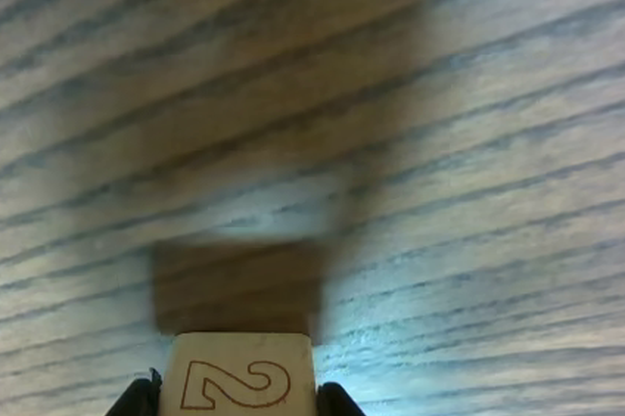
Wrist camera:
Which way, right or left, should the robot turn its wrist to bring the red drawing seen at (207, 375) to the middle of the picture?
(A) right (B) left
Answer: B
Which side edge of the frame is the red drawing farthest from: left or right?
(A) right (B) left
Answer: A
